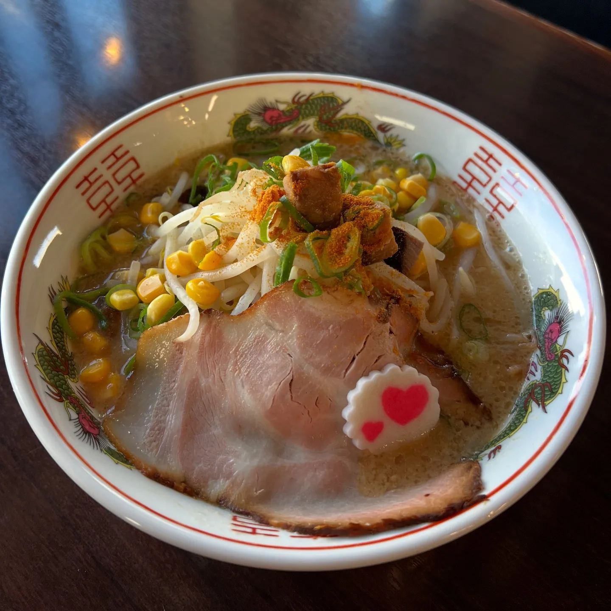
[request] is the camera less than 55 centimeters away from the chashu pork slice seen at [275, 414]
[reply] Yes
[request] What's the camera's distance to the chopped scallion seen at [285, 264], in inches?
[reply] 9.5 inches
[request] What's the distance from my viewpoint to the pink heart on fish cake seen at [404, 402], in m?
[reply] 0.230 meters
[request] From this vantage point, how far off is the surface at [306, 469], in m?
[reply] 0.228 meters
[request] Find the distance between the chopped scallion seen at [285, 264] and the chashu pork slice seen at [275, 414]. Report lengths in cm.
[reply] 5.1 centimeters
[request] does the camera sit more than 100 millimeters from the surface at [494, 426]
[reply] Yes
